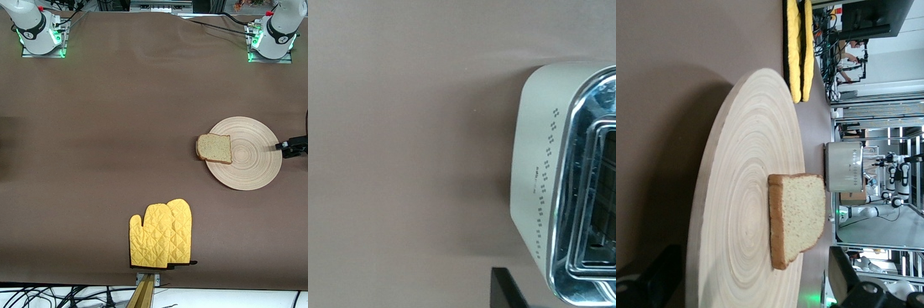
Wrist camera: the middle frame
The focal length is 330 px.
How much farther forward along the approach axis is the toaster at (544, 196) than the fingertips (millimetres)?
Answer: 169 millimetres
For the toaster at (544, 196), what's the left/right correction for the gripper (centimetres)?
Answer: right 14.1 centimetres
